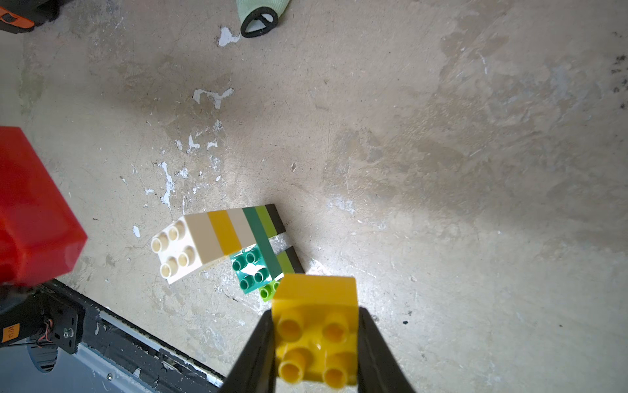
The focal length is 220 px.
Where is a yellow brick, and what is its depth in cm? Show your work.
Pixel: (315, 302)
Edges: (274, 330), (357, 332)
Span in the image = sqrt((357 - 274)^2 + (332 - 330)^2) = 83 px
Physical span: about 2.9 cm
Depth = focal length * physical span / span in the image = 220 * 2.9 / 83 = 7.7 cm
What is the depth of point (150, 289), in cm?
31.0
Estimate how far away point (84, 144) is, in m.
0.350
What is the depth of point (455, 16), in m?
0.189
